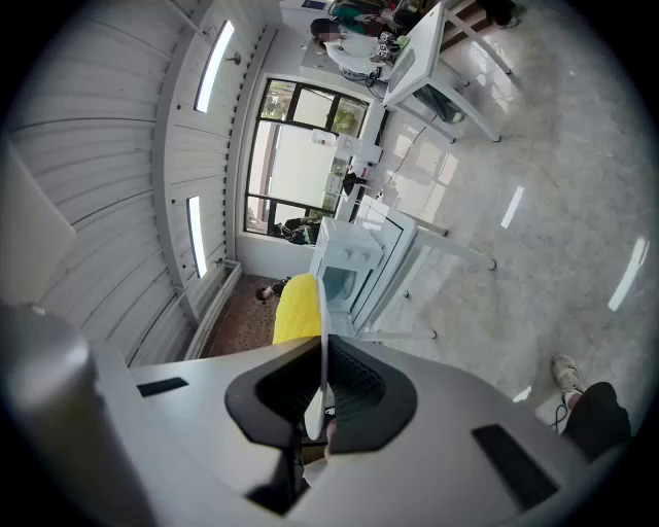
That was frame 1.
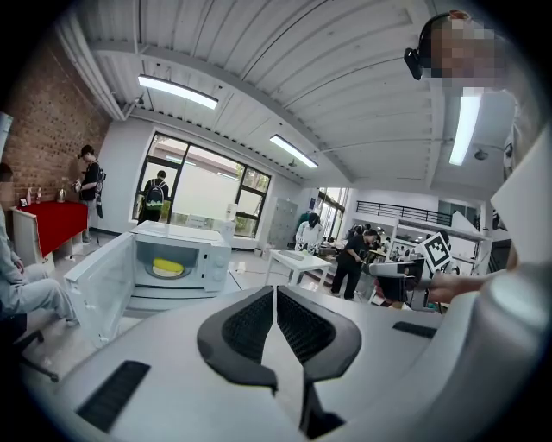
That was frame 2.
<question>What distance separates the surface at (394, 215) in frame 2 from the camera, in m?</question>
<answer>Its depth is about 4.82 metres.</answer>
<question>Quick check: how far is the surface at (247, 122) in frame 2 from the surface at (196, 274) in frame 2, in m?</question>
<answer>Just about 2.77 metres.</answer>
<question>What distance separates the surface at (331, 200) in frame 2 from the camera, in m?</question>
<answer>About 5.38 metres.</answer>
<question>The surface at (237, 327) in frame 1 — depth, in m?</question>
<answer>Maybe 2.74 metres.</answer>
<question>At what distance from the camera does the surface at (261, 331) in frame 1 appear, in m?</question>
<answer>I'd say 2.83 metres.</answer>
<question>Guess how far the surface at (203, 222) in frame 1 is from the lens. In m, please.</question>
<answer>2.36 metres, roughly.</answer>
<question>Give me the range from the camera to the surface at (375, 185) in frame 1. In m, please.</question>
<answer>It's roughly 2.59 metres from the lens.</answer>
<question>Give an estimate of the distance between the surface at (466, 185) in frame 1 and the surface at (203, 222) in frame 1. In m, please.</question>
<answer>Estimated: 3.69 metres.</answer>
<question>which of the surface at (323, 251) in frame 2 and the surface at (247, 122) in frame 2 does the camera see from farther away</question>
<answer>The more distant is the surface at (323, 251) in frame 2.</answer>
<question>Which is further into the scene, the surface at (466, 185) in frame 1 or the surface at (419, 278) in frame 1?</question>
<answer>The surface at (419, 278) in frame 1.</answer>
